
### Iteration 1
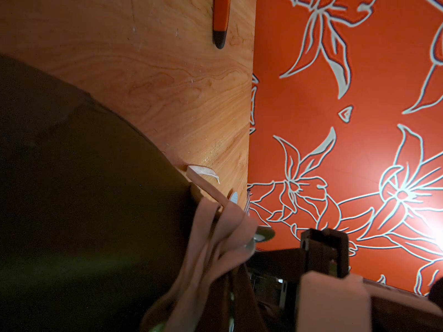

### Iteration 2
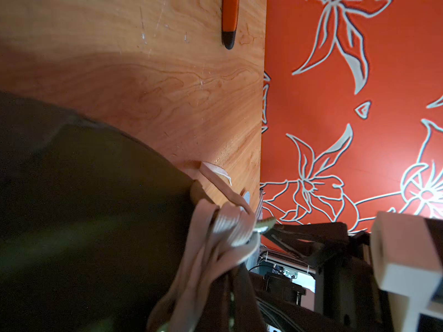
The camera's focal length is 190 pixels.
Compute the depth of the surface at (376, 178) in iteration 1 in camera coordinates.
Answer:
The camera is 0.521 metres from the surface at (376, 178) in iteration 1.
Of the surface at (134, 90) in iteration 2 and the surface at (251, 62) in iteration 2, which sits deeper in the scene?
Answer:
Probably the surface at (251, 62) in iteration 2.
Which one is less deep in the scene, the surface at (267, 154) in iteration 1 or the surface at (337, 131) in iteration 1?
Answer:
The surface at (337, 131) in iteration 1, it seems.
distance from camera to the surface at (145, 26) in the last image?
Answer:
Close to 0.126 metres.
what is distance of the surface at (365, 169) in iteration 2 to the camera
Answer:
It's about 0.516 metres away.
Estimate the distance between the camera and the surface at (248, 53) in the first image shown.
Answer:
The surface at (248, 53) in the first image shown sits about 0.396 metres away.
